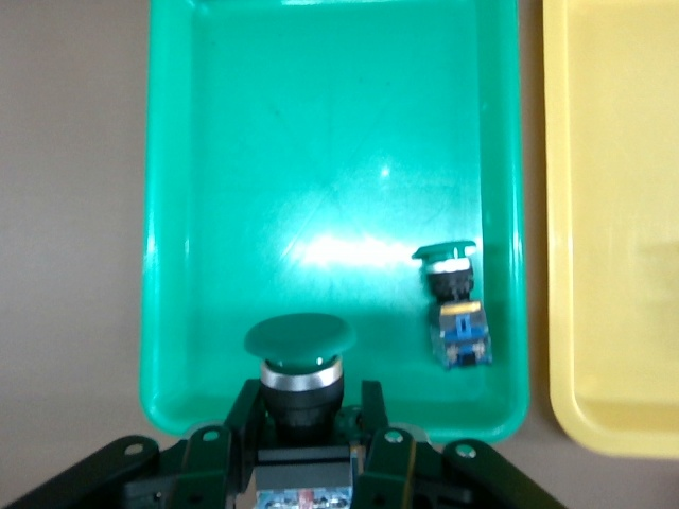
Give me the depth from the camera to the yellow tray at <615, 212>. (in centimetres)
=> 27.7 centimetres
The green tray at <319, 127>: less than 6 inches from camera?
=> no
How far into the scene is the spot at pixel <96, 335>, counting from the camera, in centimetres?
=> 30.2 centimetres
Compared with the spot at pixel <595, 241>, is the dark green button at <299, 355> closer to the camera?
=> yes
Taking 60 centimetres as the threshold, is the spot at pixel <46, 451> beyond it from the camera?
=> no
